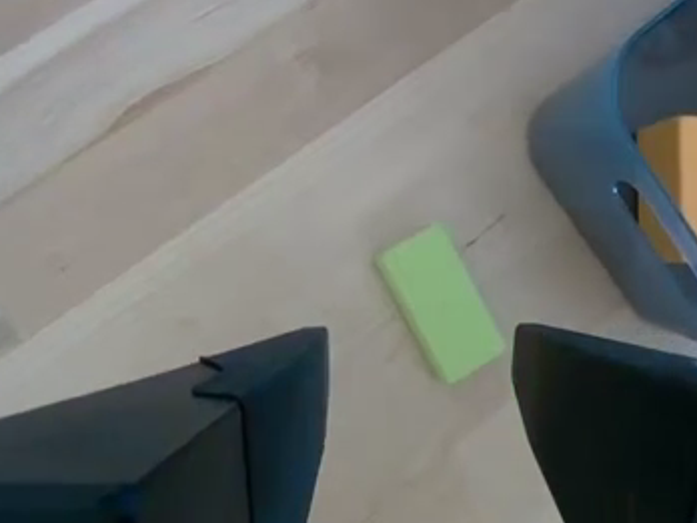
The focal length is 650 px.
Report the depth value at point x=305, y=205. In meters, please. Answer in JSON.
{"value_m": 0.268}
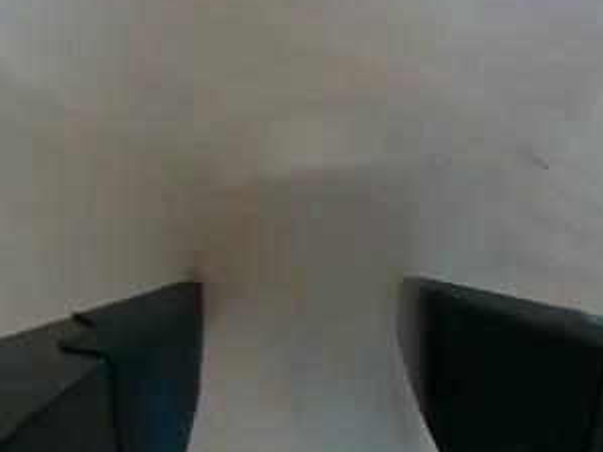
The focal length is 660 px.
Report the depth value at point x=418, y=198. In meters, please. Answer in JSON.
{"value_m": 0.109}
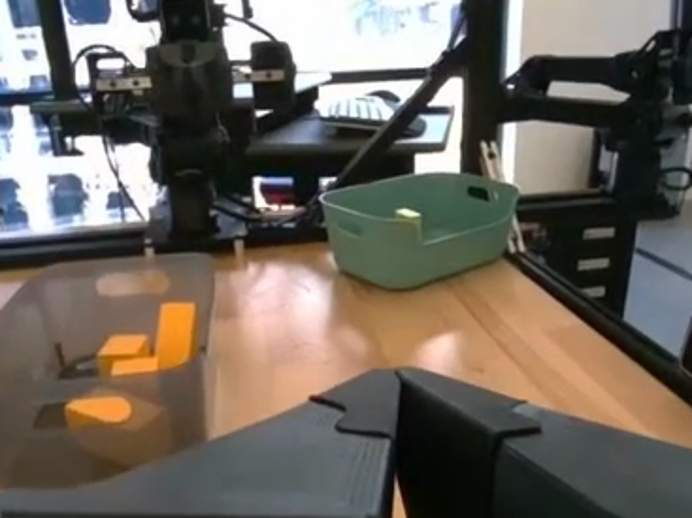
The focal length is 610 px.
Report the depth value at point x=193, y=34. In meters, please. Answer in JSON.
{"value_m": 0.594}
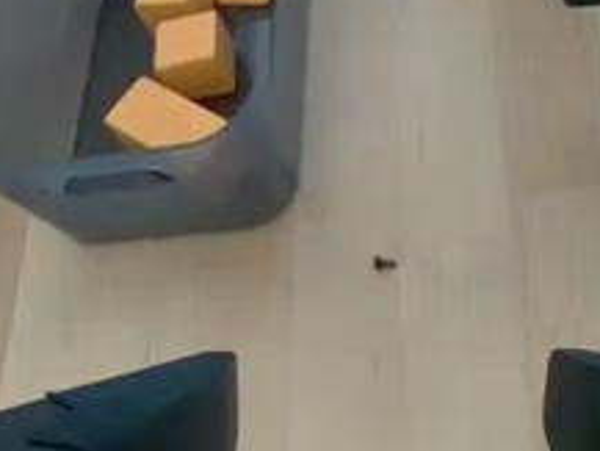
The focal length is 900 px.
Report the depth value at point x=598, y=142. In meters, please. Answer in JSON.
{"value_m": 0.383}
